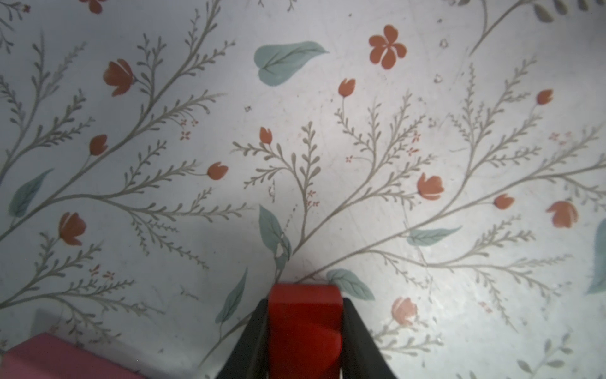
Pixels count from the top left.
Question: Quick one: in the hand's frame, is the long red block near [306, 308] up or down from the tool line, and how far?
Answer: 0.5 in up

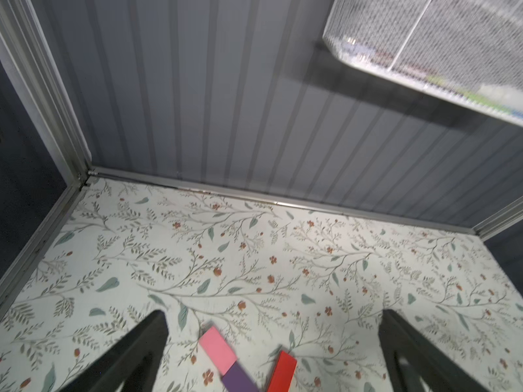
Question: Quick one: in the hand's frame, is the pink block up or down from the tool line, and how far?
(A) 10.3 in up (B) 10.3 in down
Answer: B

